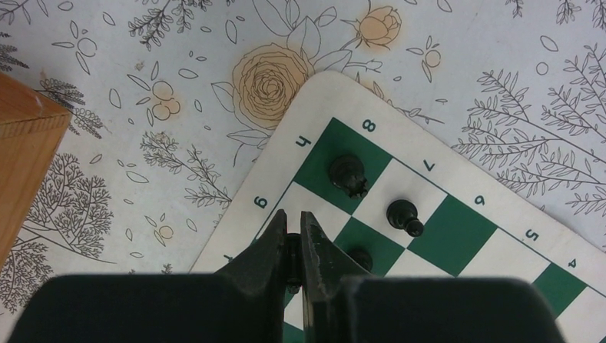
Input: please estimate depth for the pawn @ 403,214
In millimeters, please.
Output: Approximately 167 millimeters
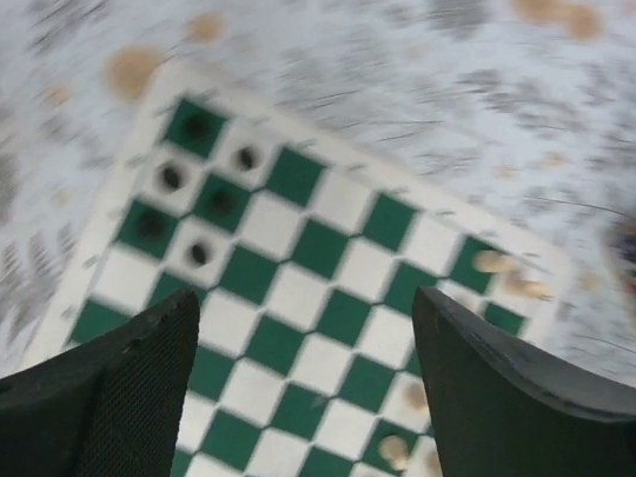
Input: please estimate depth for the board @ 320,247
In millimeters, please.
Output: Approximately 356 millimeters
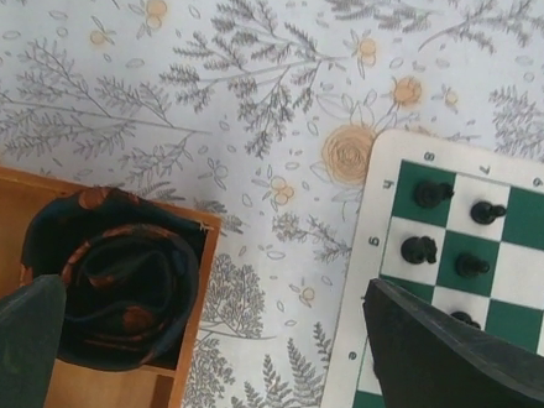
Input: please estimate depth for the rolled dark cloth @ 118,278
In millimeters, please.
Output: Approximately 272 millimeters
